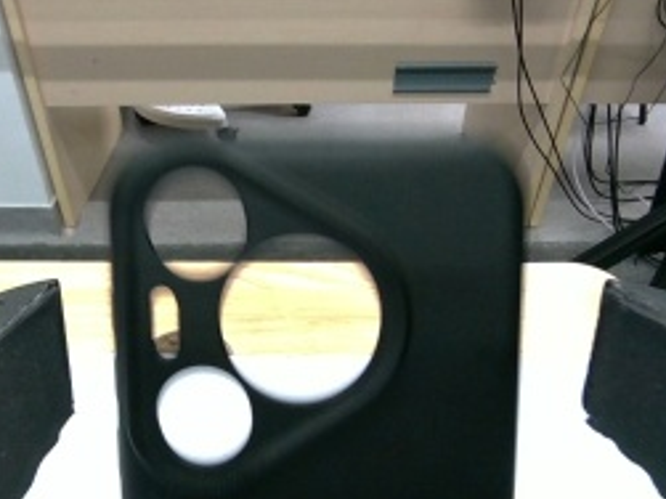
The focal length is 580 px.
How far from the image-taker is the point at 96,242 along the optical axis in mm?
1398

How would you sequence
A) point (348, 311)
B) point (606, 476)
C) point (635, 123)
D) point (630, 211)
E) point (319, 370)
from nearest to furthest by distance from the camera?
point (606, 476) < point (319, 370) < point (348, 311) < point (630, 211) < point (635, 123)

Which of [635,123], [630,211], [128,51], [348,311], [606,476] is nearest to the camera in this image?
[606,476]

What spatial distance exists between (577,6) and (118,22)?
920 mm

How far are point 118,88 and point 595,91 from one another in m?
1.04

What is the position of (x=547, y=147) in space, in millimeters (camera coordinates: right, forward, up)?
(488, 1387, 233)

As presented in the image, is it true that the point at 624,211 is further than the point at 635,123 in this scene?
No

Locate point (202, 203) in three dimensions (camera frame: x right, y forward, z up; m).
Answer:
(-0.360, 1.567, 0.127)

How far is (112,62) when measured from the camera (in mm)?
1207

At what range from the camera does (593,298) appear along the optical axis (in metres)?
0.34

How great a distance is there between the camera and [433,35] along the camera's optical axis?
121.8 centimetres

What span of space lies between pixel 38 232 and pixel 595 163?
150.2cm

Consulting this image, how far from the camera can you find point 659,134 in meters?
1.78

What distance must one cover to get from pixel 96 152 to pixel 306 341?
1535mm

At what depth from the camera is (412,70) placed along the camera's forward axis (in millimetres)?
1262

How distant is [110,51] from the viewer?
1191mm

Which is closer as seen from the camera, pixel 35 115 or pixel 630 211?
pixel 35 115

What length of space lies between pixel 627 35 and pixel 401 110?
1.548 ft

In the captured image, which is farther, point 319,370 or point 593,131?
point 593,131

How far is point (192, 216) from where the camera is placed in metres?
1.51

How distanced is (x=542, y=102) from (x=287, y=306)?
1.17 meters

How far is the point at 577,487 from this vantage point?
0.22 m

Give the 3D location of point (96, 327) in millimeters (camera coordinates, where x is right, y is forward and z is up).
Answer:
(-117, 273, -39)
